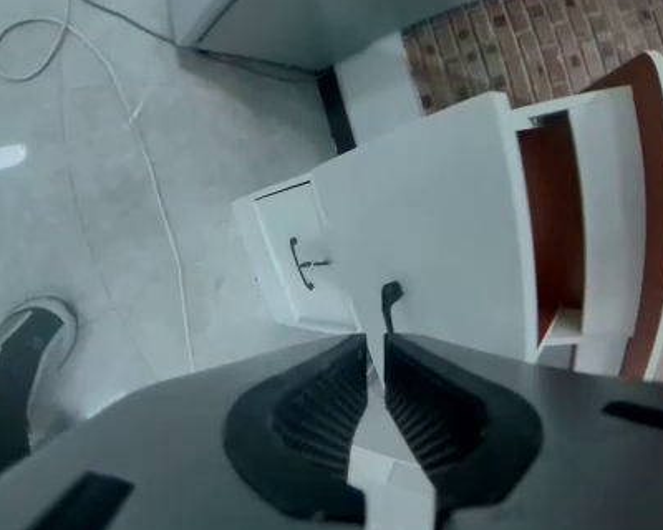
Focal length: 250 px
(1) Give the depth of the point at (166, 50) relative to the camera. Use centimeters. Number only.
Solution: 38.4
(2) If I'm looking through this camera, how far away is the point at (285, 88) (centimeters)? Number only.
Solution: 65.2
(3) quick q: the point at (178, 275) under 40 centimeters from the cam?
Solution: no
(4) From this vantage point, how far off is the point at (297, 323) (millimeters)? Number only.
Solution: 599
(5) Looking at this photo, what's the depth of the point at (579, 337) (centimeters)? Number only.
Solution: 24.7
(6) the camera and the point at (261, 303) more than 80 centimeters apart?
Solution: no
